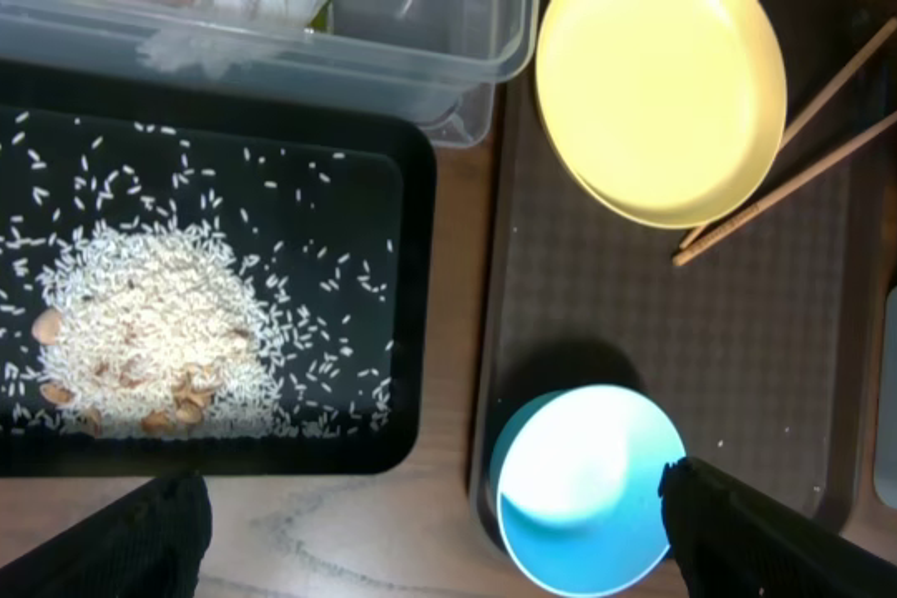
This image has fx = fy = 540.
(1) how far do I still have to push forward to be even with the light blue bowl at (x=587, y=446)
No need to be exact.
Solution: Approximately 20 cm.
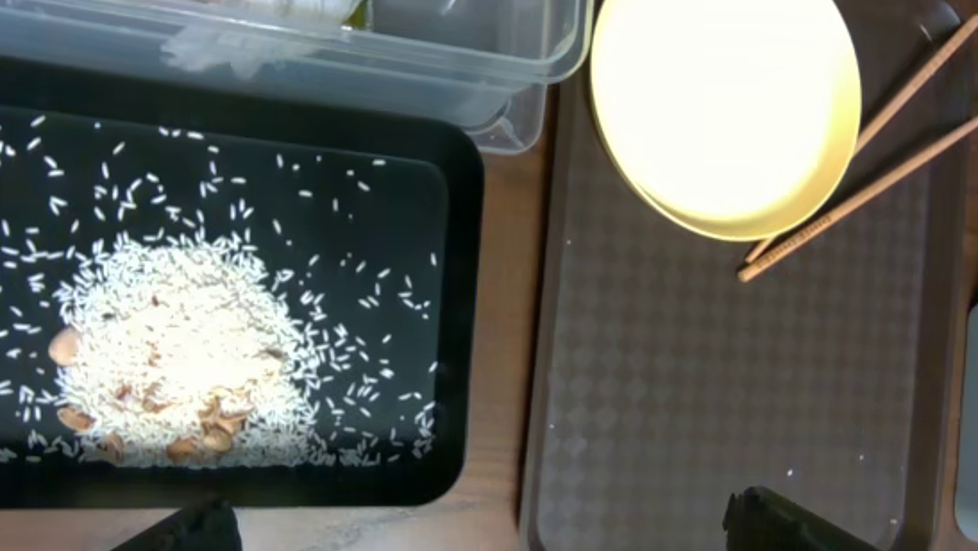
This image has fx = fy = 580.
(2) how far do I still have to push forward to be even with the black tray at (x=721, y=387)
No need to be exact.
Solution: Approximately 24 cm.
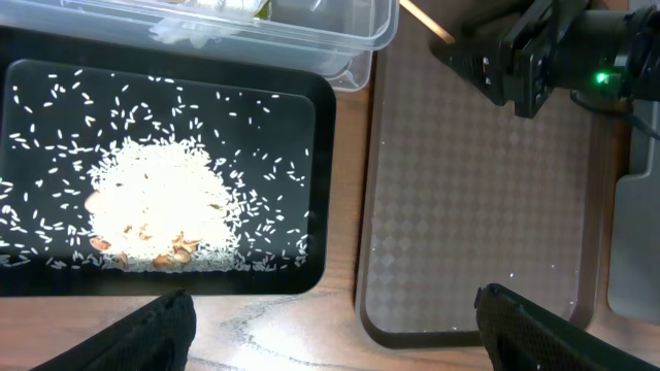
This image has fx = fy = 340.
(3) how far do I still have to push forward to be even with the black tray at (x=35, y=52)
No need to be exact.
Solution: Approximately 21 cm.
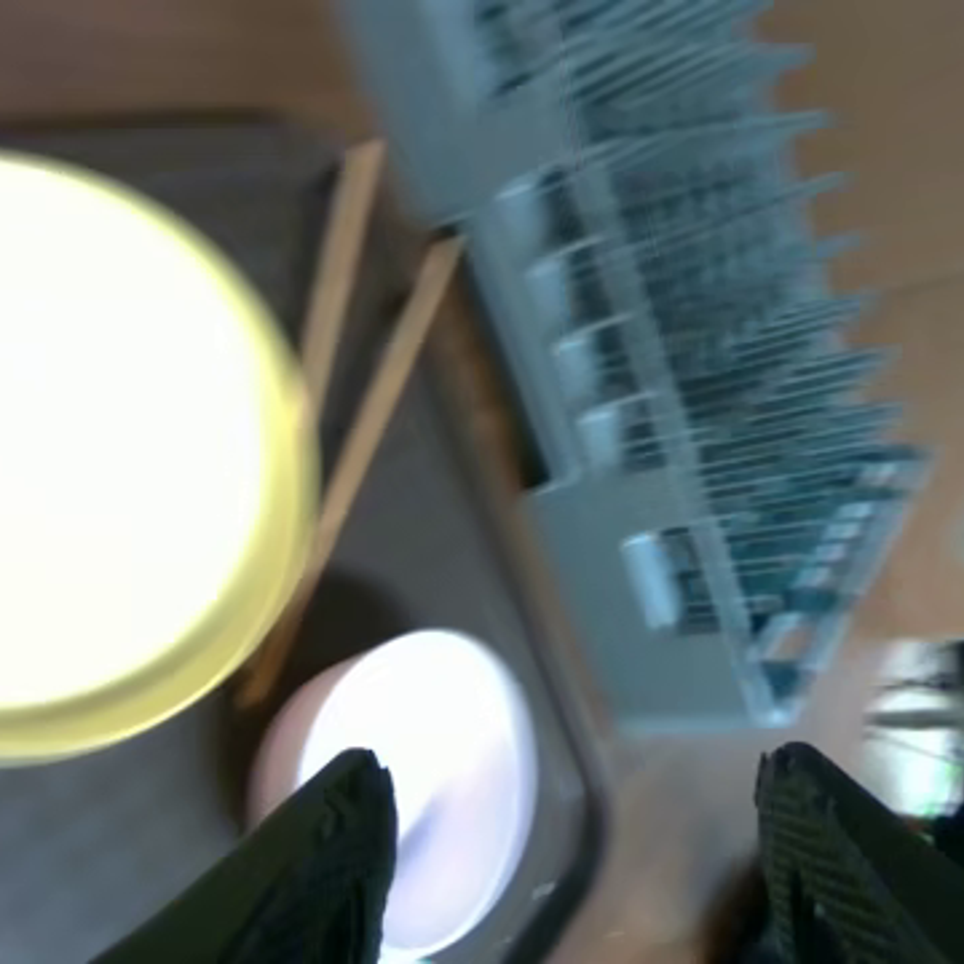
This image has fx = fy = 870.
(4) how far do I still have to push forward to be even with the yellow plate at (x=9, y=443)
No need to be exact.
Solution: Approximately 19 cm.
